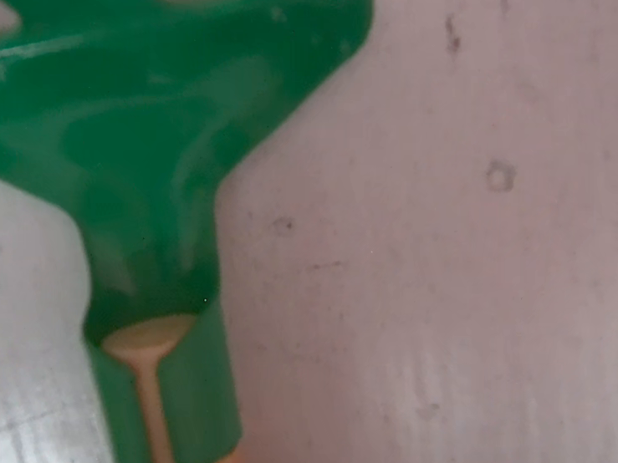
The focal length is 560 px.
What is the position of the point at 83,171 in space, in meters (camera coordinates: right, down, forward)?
(-0.031, -0.008, 0.075)

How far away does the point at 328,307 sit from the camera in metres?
0.092

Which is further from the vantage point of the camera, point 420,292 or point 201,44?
point 420,292

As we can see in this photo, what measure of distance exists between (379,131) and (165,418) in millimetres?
50

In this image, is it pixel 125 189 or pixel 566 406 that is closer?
pixel 125 189

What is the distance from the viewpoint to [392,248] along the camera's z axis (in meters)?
0.091

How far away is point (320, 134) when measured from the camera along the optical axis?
0.087 m

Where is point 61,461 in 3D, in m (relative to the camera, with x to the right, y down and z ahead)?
(-0.042, 0.036, 0.089)

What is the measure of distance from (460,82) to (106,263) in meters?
0.058

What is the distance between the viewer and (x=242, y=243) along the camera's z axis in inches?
3.47

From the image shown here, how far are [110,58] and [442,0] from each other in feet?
0.158

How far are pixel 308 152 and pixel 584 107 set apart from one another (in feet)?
0.141

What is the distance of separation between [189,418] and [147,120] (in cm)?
3.8

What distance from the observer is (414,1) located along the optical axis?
0.278ft

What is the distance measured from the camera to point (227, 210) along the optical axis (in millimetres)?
87

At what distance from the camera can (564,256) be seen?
0.095 meters

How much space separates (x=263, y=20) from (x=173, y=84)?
0.014 meters

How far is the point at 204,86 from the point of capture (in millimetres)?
75

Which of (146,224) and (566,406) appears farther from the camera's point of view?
(566,406)

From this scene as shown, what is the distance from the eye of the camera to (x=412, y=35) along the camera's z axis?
0.085 metres

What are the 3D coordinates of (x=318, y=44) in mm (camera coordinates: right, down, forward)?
(1, -24, 79)
